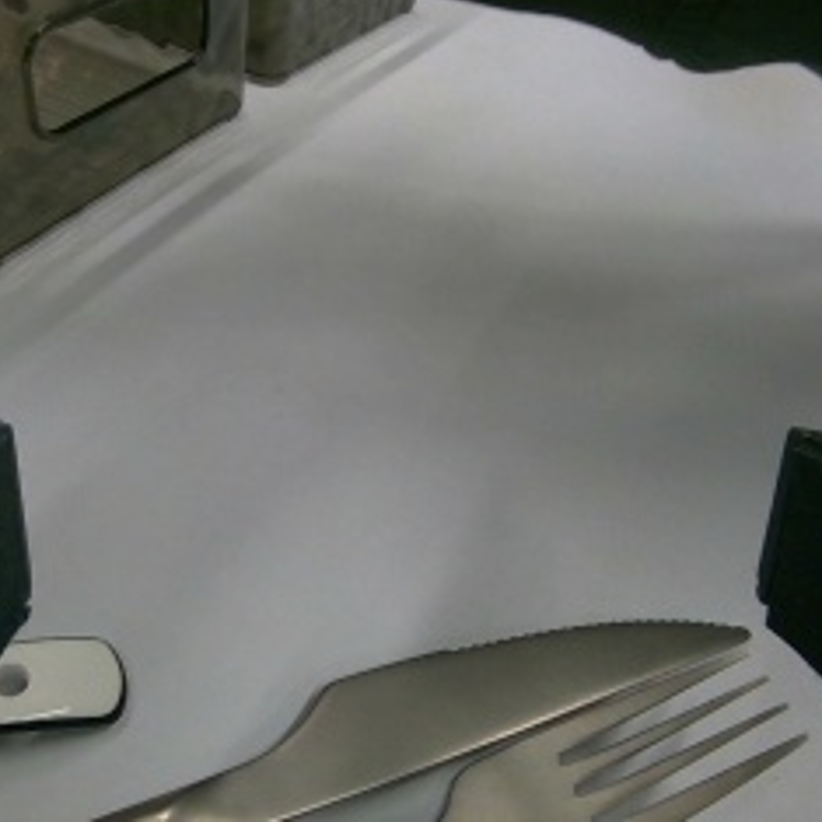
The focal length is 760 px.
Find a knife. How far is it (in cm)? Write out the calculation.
Pixel: (411, 715)
Edges: (400, 663), (436, 765)
Apparent size = √((436 - 400)² + (765 - 663)²) = 108 px
Real size ≈ 2.0 cm
Depth = focal length · real size / apparent size = 760 · 2.0 / 108 = 14.1 cm
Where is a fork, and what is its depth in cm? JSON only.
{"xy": [543, 778], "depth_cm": 14.1}
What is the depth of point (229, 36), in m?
0.279
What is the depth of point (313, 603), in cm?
16.3
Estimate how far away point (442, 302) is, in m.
0.243
